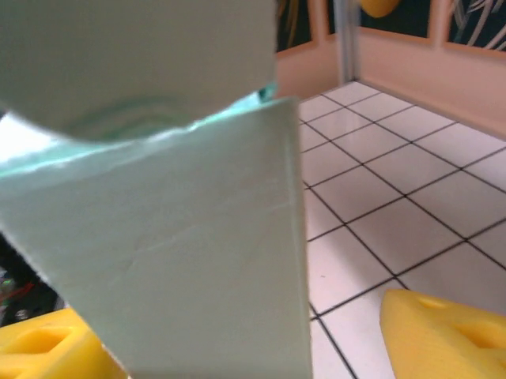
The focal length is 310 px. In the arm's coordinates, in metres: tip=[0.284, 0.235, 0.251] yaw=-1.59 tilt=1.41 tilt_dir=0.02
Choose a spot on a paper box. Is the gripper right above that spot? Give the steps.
Paper box: pixel (183, 238)
Where the gripper would land: below the picture
Offset right in the picture ≈ -0.002 m
Offset up in the picture ≈ -0.020 m (measured parallel to the ground, though from here the point appears above the landing spot)
Picture right, in the arm's axes = (cos(yaw), sin(yaw)) = (cos(-1.59), sin(-1.59)) = (-0.019, -1.000)
Picture up, in the arm's axes = (-sin(yaw), cos(yaw)) = (1.000, -0.019)
Move = offset right * picture right + offset up * picture up = -0.002 * (-0.019, -1.000) + (-0.020) * (1.000, -0.019) = (-0.020, 0.002) m
Target = tip + move = (0.284, 0.235) + (-0.020, 0.002) = (0.264, 0.237) m
Length of the move = sqrt((-0.020)^2 + 0.002^2) = 0.02010 m
Lined up (within 0.02 m)? 0.02010 >= 0.02, so no
